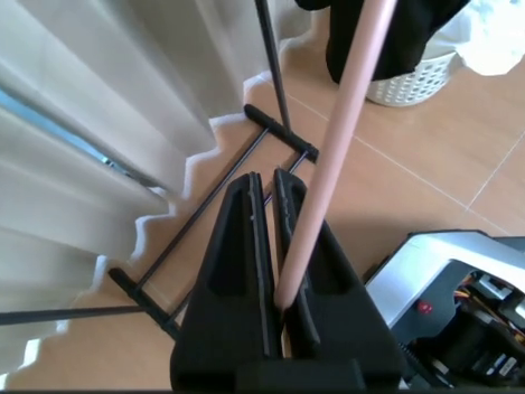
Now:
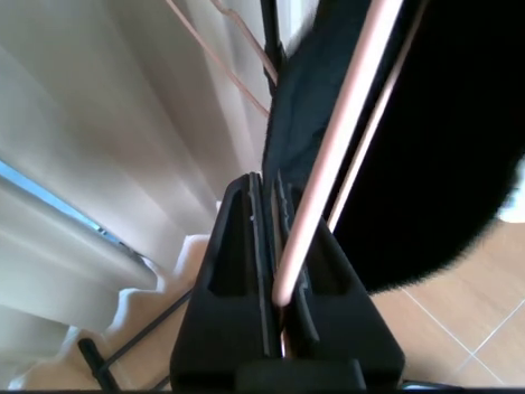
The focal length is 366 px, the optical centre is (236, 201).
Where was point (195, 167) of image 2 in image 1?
[181, 82]
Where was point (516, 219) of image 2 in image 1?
[496, 72]
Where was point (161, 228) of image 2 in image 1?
[162, 151]
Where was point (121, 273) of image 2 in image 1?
[134, 201]
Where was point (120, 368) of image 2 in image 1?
[152, 286]
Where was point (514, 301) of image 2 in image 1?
[500, 154]
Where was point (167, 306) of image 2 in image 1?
[181, 226]
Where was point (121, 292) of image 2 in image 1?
[137, 221]
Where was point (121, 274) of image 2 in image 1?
[135, 202]
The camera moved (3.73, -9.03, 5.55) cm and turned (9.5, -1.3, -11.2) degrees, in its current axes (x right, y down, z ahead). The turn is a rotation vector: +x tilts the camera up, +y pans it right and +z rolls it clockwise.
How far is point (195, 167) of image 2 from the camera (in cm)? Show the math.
In image 1: (181, 82)
Lens distortion: small
With the camera's turn undone = (181, 82) rotated by (-9.5, 1.3, 11.2) degrees = (209, 139)
Parallax in y = 139 − 167 = -28 px
Pixels from centre = 139 − 201 = -62 px
Depth = (focal length × move down − pixels from centre × move ahead) ÷ parallax = (366 × (-9.03) − (-62) × 5.55) ÷ (-28) = (-3304.98 − (-344.1)) ÷ (-28) = -2960.88 ÷ (-28) = 105.7 cm
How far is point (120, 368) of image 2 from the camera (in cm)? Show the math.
In image 1: (152, 286)
Lens distortion: small
With the camera's turn undone = (152, 286) rotated by (-9.5, 1.3, 11.2) degrees = (135, 334)
Parallax in y = 334 − 368 = -34 px
Pixels from centre = 334 − 201 = 133 px
Depth = (focal length × move down − pixels from centre × move ahead) ÷ parallax = (366 × (-9.03) − 133 × 5.55) ÷ (-34) = (-3304.98 − 738.15) ÷ (-34) = -4043.13 ÷ (-34) = 118.9 cm
